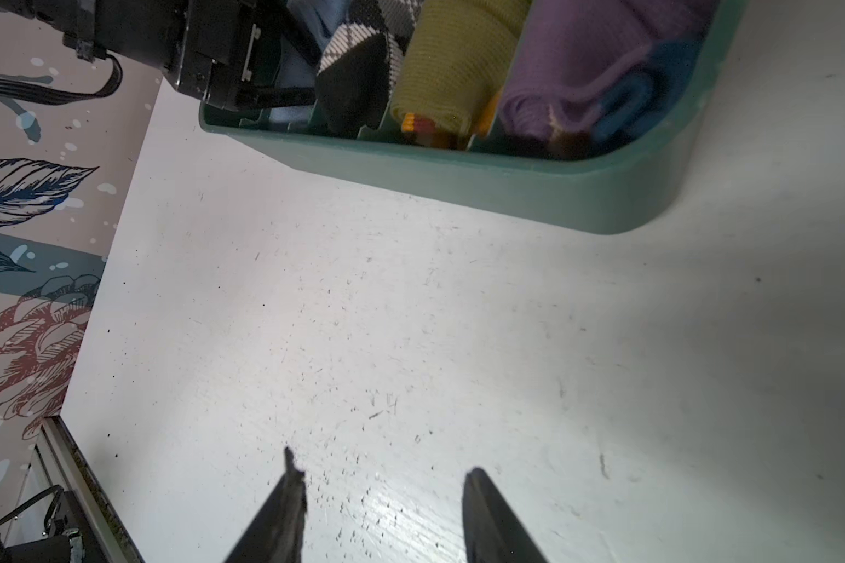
Q: Tell me the horizontal and vertical moves to align the end effector with the olive-yellow roll at pixel (463, 38). Report lengths in centimetres. Use a full sentence.
A: Relative to where the gripper currently aims, the olive-yellow roll at pixel (463, 38) lies 3.6 centimetres right and 10.1 centimetres up.
Q: Required end-effector translation to the purple roll at pixel (599, 38) in centimetres? Use a full sentence.
A: Measured from the fingertips in the gripper frame, the purple roll at pixel (599, 38) lies 7.4 centimetres right, 9.9 centimetres up and 8.0 centimetres forward.
Q: What's the approach distance from the fingertips to the olive-yellow roll at pixel (463, 38) in centimetres? Use a full sentence.
A: Ignoring sideways offset, the olive-yellow roll at pixel (463, 38) is ahead of the fingertips along the gripper's pointing direction by 11.9 centimetres.
